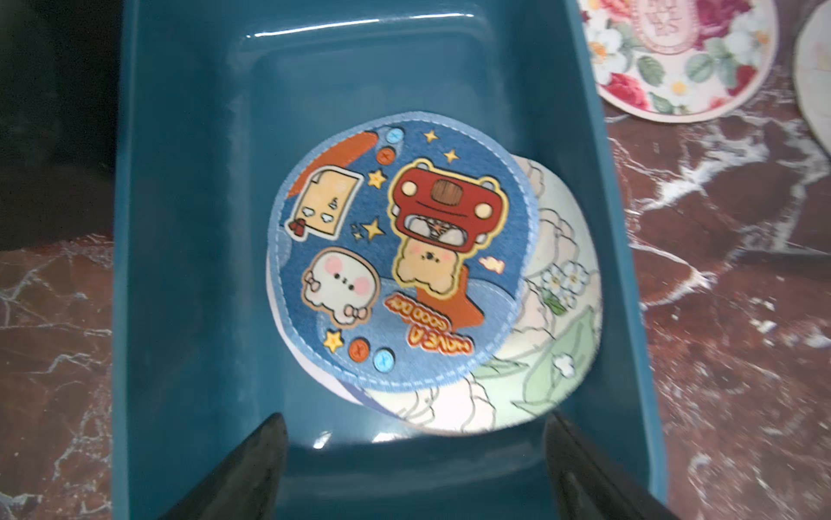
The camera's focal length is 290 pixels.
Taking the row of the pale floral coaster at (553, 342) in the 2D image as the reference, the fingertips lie below it.
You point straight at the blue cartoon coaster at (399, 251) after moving 10 millimetres left and 5 millimetres up.
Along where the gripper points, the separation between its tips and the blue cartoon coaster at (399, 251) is 110 millimetres.
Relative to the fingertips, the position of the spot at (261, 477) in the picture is lower.
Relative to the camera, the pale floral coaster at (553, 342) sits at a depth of 174 millimetres.
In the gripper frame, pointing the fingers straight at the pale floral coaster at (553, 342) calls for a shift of 83 millimetres right and 33 millimetres down.
